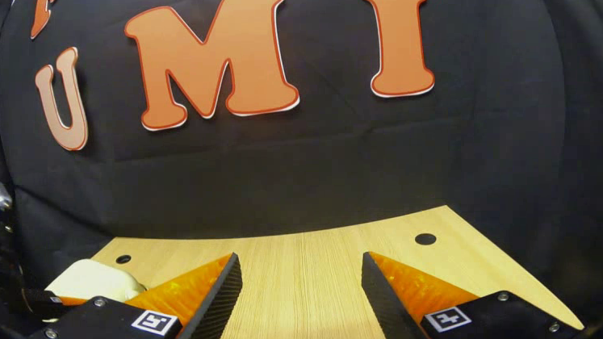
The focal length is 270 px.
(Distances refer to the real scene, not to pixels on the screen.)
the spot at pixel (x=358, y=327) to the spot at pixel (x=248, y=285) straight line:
29.6 centimeters.
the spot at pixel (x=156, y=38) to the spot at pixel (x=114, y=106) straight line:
23.7 centimeters.
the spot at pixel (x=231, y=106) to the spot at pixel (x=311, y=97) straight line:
17.5 centimeters.
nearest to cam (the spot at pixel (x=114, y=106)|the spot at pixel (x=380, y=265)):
The spot at pixel (x=380, y=265).
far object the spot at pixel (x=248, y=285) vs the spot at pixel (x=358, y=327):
The spot at pixel (x=248, y=285).
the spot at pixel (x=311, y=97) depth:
52.2 centimeters.
